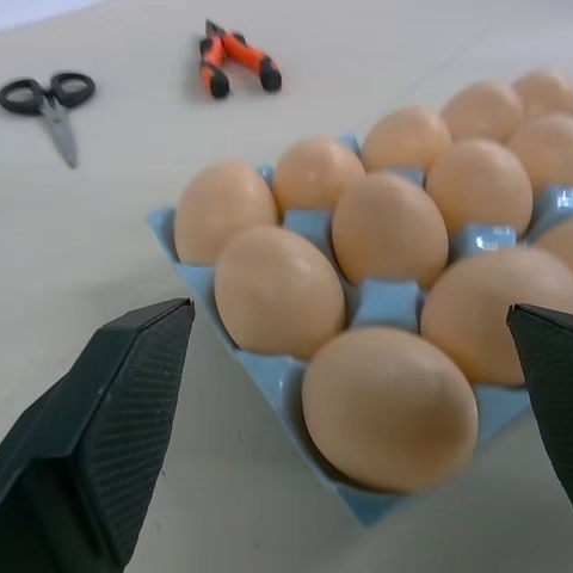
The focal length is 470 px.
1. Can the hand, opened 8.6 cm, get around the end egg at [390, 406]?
yes
